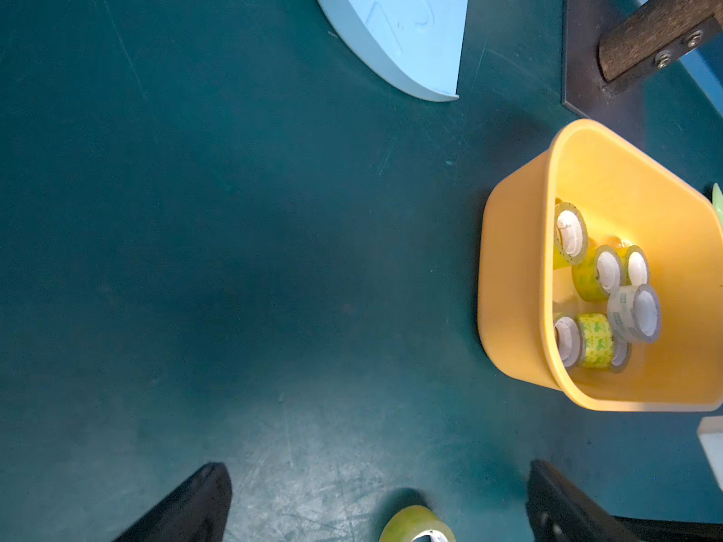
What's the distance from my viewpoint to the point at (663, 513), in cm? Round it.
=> 27
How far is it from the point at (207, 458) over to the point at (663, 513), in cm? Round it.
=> 43
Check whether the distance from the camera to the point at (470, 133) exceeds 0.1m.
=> Yes
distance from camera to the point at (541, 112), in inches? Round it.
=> 10
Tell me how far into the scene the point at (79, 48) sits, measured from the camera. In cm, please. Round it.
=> 14
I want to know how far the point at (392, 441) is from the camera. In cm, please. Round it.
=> 17
